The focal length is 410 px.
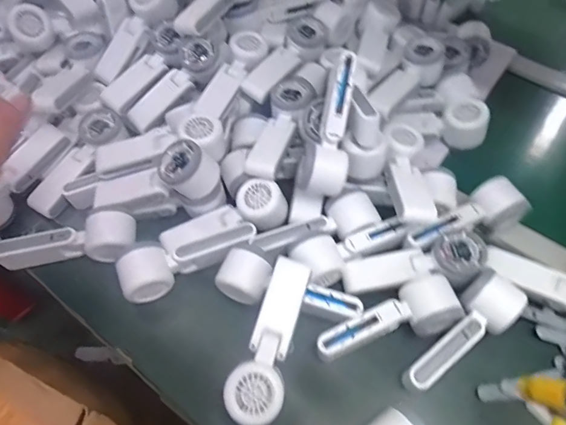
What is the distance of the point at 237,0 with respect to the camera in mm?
591

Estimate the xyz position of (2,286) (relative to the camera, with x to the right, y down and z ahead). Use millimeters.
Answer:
(-708, 186, 1043)

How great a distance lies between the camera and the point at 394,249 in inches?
19.76

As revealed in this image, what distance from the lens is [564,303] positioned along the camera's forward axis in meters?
0.47

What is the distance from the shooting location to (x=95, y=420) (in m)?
0.61

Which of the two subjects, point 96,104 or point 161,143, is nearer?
point 161,143

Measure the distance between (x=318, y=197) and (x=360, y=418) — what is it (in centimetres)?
25.8

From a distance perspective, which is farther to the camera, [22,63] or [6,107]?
[22,63]

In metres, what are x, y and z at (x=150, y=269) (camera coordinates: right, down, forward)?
(-0.147, 0.063, 0.458)

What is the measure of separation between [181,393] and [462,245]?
365 millimetres

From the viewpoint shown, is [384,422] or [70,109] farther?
[70,109]

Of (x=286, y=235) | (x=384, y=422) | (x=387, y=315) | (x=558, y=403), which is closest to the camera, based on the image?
(x=558, y=403)

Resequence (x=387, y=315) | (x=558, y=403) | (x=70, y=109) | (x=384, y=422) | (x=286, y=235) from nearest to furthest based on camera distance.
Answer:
(x=558, y=403)
(x=384, y=422)
(x=387, y=315)
(x=286, y=235)
(x=70, y=109)

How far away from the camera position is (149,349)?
0.48 meters

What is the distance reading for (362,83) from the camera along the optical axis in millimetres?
554

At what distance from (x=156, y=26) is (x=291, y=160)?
0.27 meters

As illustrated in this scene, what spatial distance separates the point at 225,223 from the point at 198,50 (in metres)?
0.25

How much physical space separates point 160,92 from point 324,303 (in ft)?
1.23

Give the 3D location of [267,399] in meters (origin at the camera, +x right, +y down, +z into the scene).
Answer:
(-0.015, 0.178, 0.392)

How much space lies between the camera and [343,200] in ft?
1.71

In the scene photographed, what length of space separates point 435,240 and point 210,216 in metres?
0.28

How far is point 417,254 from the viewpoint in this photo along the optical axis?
1.637ft

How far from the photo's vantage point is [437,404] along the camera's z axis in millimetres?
443
